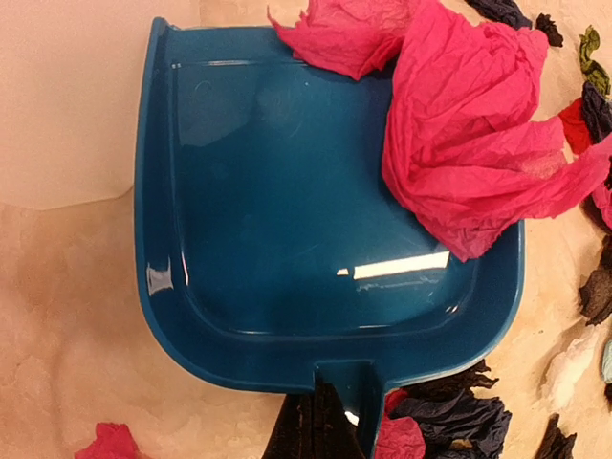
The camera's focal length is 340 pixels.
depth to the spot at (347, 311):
11 centimetres
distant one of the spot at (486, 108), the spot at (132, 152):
the spot at (132, 152)
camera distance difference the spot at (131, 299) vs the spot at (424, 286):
5 centimetres
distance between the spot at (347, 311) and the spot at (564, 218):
19 centimetres
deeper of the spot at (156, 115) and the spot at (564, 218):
the spot at (564, 218)
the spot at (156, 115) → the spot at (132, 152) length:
6 centimetres
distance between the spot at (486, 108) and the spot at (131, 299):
18 centimetres
